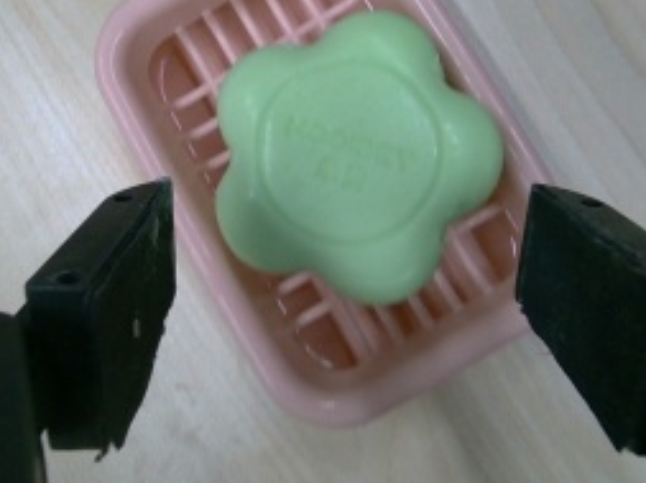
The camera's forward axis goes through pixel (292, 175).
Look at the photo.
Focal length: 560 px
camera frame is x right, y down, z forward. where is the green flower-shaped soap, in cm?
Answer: [1.3, -0.4, 11.5]
